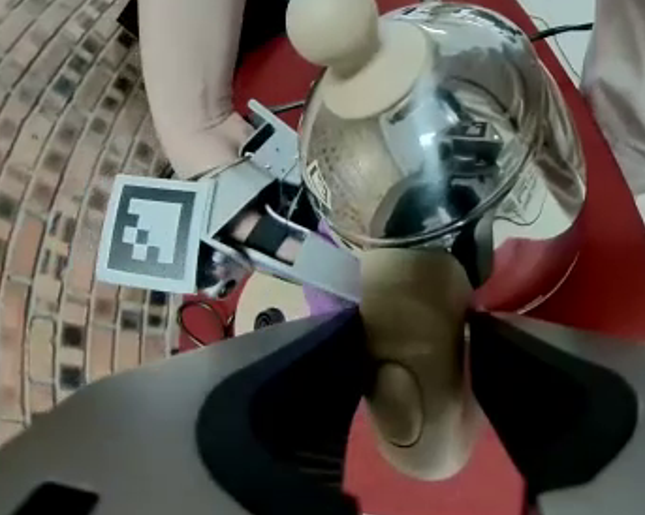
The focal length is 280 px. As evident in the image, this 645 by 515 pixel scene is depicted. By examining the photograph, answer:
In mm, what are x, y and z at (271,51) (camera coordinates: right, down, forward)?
(-144, -443, 542)

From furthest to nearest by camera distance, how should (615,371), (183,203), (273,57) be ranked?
(273,57), (183,203), (615,371)

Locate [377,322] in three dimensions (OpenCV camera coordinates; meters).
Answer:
(0.018, 0.023, 0.099)

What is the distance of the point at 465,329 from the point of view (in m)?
0.10

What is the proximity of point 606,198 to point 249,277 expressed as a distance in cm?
40.1

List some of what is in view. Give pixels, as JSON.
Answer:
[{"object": "round pale lid knob", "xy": [333, 23]}]

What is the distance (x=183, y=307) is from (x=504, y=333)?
1.297ft

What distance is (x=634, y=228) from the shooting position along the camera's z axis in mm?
141

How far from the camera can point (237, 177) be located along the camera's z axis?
0.17 meters

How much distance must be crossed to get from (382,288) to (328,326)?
0.074ft

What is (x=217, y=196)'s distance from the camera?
0.17 metres

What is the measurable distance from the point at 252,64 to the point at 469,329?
704 millimetres

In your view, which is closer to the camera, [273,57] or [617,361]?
[617,361]

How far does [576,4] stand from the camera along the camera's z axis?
2.103ft

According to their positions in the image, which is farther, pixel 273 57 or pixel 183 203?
pixel 273 57

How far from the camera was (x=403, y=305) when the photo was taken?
0.09 metres

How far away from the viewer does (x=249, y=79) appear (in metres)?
0.56

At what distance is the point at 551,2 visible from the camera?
723 millimetres
